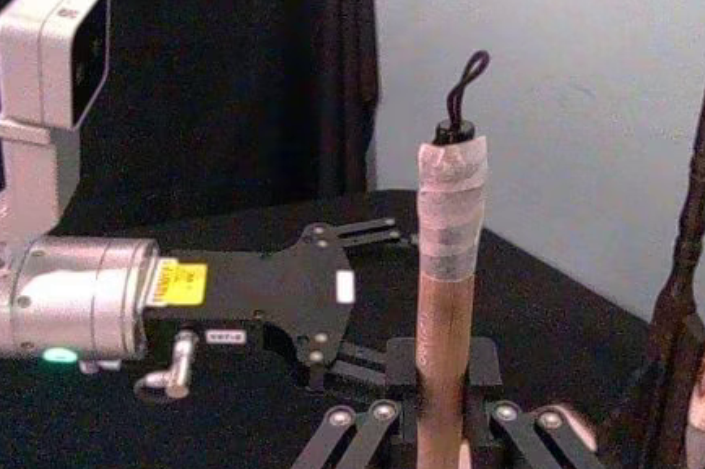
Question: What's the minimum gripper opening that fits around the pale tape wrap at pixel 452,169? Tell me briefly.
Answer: About 0.013 meters.

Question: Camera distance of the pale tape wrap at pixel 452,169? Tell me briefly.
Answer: That's 0.117 meters.

